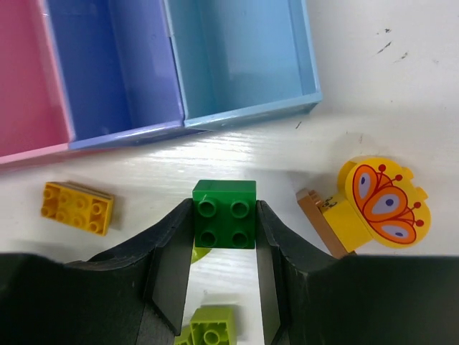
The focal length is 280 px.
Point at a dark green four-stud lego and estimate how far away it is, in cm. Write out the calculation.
Position in the image: (224, 203)
Edges: (223, 247), (224, 180)
Apparent size = √((224 − 223)² + (247 − 180)²) = 67 px
True size ≈ 3.4 cm
Depth = focal length × true size / apparent size = 280 × 3.4 / 67 = 14.2 cm
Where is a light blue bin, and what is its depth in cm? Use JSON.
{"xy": [244, 53], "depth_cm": 21.6}
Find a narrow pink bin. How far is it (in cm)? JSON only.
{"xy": [36, 126], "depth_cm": 23.0}
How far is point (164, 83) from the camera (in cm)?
23.0
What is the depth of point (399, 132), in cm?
20.3
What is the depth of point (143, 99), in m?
0.234
